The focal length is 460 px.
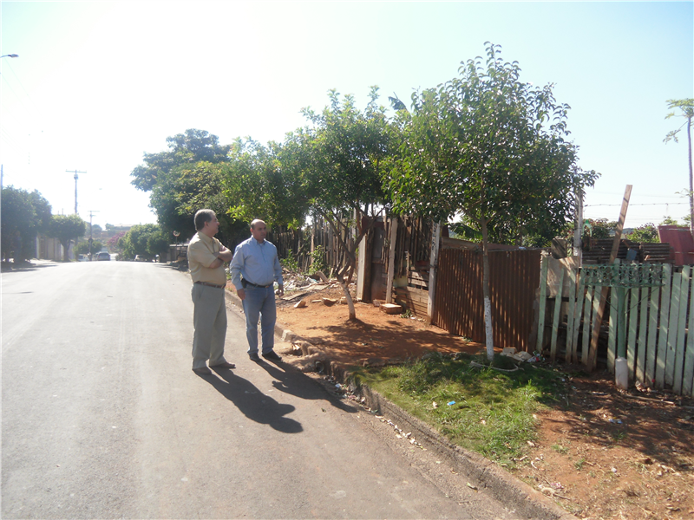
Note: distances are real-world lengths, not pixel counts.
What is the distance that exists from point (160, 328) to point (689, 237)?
10.2 metres

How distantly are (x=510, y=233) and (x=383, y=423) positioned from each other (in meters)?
3.48

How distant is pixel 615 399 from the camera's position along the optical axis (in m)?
4.53

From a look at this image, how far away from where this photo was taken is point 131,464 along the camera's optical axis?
3.38 metres

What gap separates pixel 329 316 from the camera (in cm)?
963

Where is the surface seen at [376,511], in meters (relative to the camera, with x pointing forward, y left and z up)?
(2.95, -0.19, -1.61)

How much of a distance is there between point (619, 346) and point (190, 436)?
4464 millimetres

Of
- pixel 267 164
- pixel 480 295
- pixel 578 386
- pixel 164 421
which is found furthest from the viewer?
pixel 267 164

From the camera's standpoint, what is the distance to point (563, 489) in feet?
9.87

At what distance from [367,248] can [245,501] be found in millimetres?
8566

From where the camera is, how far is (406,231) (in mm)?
9953

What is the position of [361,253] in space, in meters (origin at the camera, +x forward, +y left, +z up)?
(11.57, -0.36, 0.16)

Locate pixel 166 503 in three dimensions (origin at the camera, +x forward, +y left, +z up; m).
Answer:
(2.92, 1.14, -1.54)

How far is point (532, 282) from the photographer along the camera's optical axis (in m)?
6.23

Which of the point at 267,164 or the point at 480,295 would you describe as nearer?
the point at 480,295

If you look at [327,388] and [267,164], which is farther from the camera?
[267,164]

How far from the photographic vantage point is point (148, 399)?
470cm

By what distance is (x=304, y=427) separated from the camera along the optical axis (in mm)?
4203

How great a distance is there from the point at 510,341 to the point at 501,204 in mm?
2241

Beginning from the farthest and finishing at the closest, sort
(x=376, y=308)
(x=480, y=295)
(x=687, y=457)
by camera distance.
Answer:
(x=376, y=308) > (x=480, y=295) > (x=687, y=457)

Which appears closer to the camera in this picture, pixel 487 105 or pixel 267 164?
pixel 487 105

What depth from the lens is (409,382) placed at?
5.03 meters

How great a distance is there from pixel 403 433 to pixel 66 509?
2.63 m
